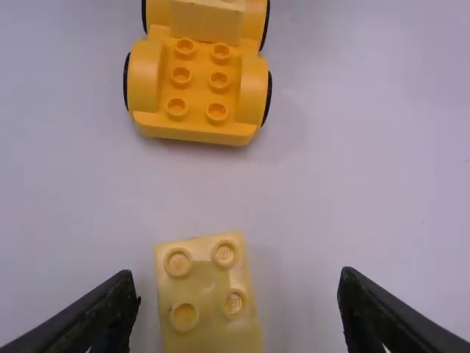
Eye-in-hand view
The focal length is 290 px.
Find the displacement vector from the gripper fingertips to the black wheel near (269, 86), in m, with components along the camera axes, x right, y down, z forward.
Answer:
[0.014, -0.075, 0.029]
